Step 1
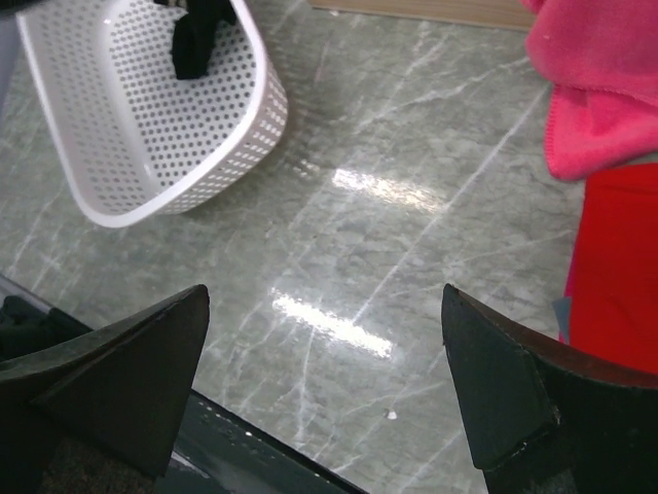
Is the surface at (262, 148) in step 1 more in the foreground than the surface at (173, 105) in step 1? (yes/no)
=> Yes.
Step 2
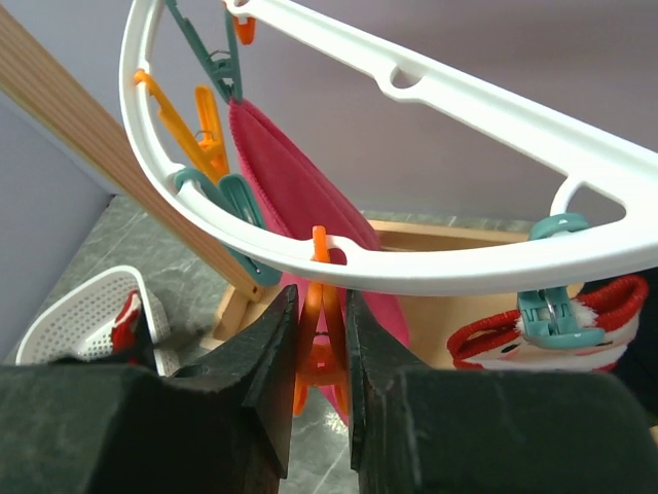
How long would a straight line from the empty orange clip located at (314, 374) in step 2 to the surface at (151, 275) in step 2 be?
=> About 0.720 meters.
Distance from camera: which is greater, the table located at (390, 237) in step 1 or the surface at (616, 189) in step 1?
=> That would be the table located at (390, 237) in step 1.
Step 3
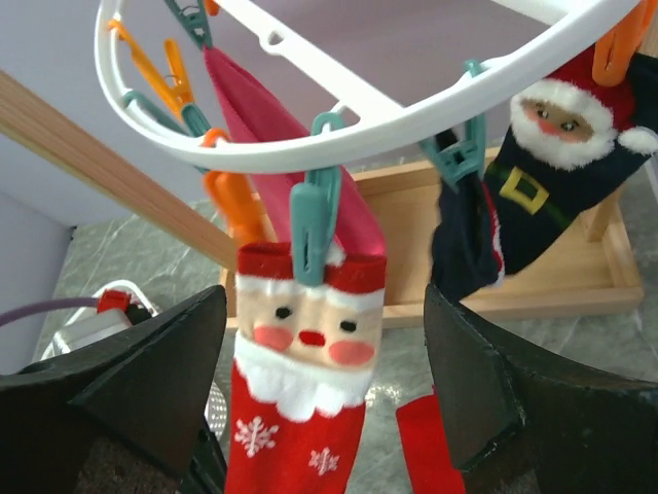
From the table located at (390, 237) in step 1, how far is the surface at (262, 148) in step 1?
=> 0.145 meters
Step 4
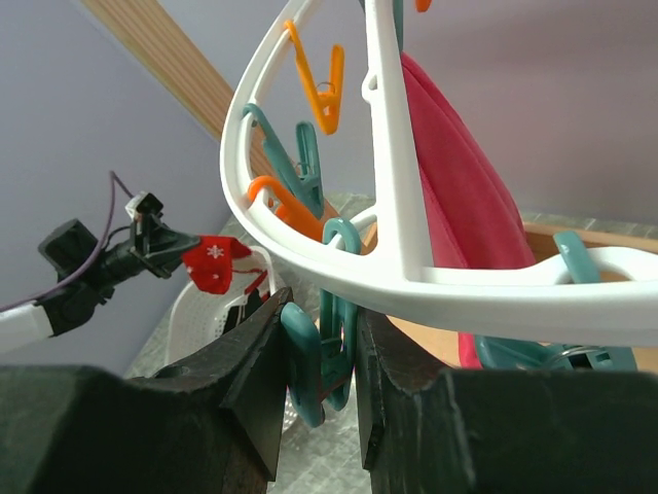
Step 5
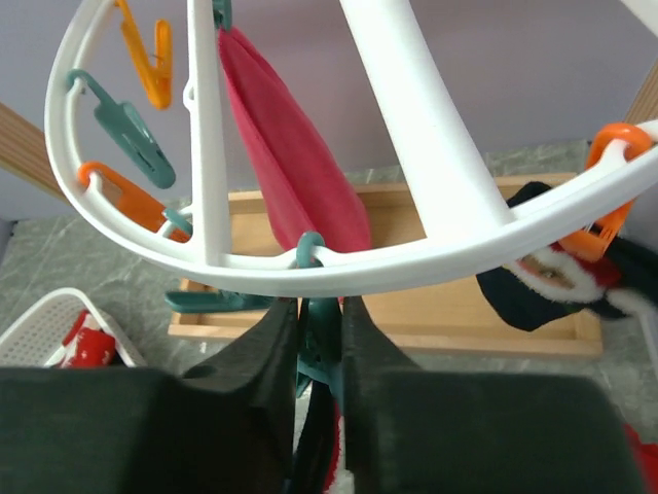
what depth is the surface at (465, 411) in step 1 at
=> Roughly 0.119 meters.
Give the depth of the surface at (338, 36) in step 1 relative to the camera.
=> Roughly 0.393 meters from the viewpoint.
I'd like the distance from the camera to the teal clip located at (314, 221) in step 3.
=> The teal clip located at (314, 221) in step 3 sits about 0.159 meters away.
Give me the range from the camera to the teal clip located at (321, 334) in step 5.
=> 0.130 meters, roughly.
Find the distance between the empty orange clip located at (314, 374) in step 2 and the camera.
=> The depth is 0.126 meters.
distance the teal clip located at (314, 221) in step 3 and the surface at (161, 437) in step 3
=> It's about 0.091 meters.
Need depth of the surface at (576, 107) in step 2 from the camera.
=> 0.397 meters or so.
